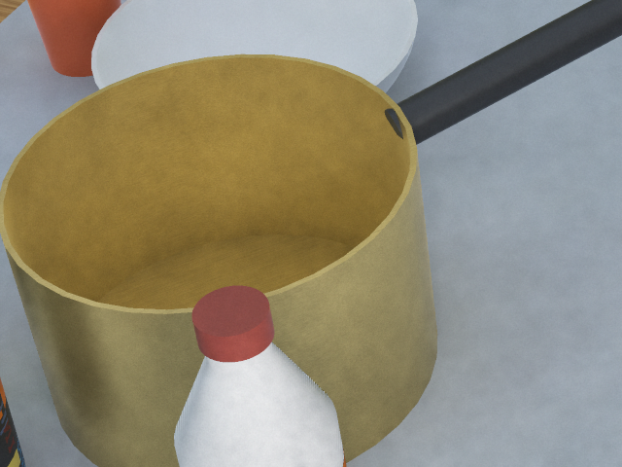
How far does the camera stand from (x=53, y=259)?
122.5cm

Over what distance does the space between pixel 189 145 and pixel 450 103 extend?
15.6 cm

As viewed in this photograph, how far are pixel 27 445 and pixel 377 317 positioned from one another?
0.195 m

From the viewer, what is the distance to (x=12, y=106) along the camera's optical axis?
142.9cm

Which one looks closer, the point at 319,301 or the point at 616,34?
the point at 319,301

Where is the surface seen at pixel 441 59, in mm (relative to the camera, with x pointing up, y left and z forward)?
(99, -75, 1404)

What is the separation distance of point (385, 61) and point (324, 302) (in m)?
0.316

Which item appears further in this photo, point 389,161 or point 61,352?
point 389,161

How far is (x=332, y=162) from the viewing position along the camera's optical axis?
1.246 meters

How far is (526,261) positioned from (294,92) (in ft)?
0.481

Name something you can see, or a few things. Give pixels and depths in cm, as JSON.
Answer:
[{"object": "pot", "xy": [249, 212], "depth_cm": 128.4}]

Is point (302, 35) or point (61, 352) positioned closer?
point (61, 352)

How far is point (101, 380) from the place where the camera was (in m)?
1.122

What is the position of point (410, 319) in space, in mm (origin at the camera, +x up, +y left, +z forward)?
(-40, -47, 1150)

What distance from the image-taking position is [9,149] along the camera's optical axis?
1395mm

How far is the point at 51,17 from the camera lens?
1415mm

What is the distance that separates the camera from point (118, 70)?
4.558 ft

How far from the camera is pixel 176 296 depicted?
126.3 cm
